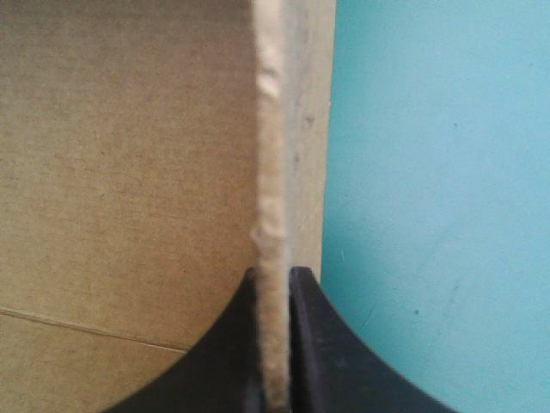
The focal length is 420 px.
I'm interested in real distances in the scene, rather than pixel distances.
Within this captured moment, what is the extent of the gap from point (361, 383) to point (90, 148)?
14.8cm

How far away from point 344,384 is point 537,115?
375 mm

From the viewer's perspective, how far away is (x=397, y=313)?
13.96 inches

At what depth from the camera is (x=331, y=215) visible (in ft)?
1.277

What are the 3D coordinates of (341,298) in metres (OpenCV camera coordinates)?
(0.058, 0.097, 0.368)

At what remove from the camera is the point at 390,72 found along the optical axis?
1.355ft

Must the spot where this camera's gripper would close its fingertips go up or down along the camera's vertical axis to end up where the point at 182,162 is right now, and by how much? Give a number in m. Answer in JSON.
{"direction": "up", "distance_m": 0.042}

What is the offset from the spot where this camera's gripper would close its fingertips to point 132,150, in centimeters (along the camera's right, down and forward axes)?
(-5.9, -4.7, 5.2)

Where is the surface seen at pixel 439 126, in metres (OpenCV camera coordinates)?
(0.150, -0.054, 0.386)

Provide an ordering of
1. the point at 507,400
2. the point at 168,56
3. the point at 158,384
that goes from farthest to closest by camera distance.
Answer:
the point at 507,400, the point at 168,56, the point at 158,384

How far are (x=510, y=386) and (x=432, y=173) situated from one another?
0.175 m

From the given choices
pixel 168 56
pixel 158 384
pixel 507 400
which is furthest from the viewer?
pixel 507 400

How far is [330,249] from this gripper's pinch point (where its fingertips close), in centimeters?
26.5

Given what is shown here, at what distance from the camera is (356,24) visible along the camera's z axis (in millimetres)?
437

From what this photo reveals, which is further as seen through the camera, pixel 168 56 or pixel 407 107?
pixel 407 107

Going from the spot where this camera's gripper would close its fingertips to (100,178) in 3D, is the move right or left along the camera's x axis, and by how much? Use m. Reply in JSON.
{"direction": "left", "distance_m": 0.073}

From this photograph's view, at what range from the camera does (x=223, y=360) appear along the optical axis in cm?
7.4

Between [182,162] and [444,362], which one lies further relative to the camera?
[444,362]

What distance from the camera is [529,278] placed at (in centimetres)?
33.5

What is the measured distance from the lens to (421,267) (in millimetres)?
359

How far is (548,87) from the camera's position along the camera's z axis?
36.4 cm

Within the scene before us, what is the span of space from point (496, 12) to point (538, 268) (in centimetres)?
23.1

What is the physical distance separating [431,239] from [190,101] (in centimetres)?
26.8

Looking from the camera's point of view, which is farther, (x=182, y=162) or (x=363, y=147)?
(x=363, y=147)

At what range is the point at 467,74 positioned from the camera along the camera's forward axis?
0.390 meters

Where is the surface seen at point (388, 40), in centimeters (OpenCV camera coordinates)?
(11.3, -14.4, 42.2)

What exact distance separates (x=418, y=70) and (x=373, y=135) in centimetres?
7.6
